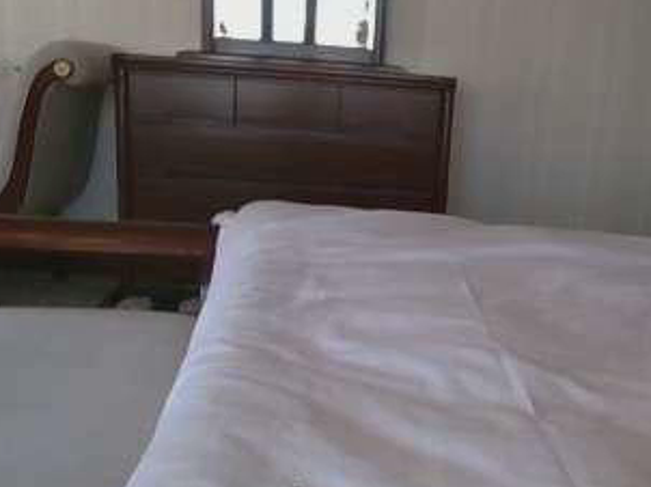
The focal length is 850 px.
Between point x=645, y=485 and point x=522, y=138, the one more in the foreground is point x=645, y=485.
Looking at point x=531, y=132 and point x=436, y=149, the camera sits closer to point x=436, y=149.
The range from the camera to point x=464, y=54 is 3.46 m.
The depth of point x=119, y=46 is 3.47 m.
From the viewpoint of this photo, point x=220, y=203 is 3.09 m away.
